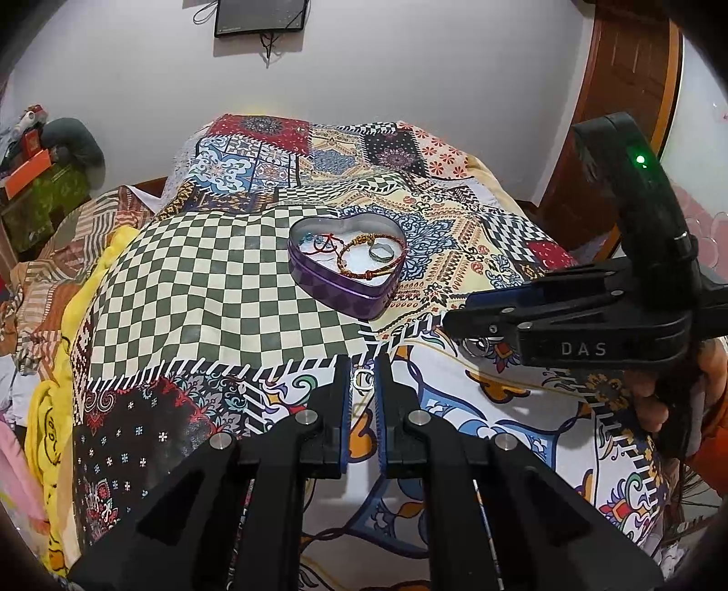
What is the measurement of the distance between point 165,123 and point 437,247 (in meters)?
1.464

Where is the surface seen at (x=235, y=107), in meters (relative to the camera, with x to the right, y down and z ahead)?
(-0.618, -0.885, 1.014)

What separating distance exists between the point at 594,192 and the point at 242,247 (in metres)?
2.055

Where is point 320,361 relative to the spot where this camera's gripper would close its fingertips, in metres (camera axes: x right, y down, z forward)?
(-0.028, 0.010, 0.047)

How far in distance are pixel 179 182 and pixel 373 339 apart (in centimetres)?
41.1

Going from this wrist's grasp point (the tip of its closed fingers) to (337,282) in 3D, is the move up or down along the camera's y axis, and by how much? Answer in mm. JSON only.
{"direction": "up", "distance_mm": 42}

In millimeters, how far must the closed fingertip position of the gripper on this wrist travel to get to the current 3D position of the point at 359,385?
40

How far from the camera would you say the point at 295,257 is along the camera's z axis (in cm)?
21.3

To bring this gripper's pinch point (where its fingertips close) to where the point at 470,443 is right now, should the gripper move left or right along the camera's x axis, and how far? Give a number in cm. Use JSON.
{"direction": "right", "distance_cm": 3.2}

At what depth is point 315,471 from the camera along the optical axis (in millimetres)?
67

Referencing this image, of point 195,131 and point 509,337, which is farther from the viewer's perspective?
point 195,131

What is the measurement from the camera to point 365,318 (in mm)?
212

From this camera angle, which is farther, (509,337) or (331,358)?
(331,358)

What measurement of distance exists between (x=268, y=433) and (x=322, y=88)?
4.759 feet

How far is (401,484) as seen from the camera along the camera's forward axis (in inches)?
4.07

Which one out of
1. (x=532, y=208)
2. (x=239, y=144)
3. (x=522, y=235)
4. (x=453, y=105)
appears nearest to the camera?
(x=522, y=235)

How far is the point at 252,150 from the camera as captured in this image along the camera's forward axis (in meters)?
0.469

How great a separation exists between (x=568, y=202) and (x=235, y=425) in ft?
7.282

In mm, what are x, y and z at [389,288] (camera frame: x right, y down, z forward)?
(19, -4, 209)

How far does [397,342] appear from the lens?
7.19 inches

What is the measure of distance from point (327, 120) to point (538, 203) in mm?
1804

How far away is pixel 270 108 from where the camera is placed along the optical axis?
1082mm

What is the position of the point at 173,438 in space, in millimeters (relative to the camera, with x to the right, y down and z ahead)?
(-106, 81, 112)

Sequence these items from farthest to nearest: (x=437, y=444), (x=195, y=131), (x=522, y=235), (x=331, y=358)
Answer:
(x=195, y=131), (x=522, y=235), (x=331, y=358), (x=437, y=444)

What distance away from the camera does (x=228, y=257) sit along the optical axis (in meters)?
0.227

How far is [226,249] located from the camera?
0.232 metres

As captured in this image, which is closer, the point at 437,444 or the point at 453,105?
the point at 437,444
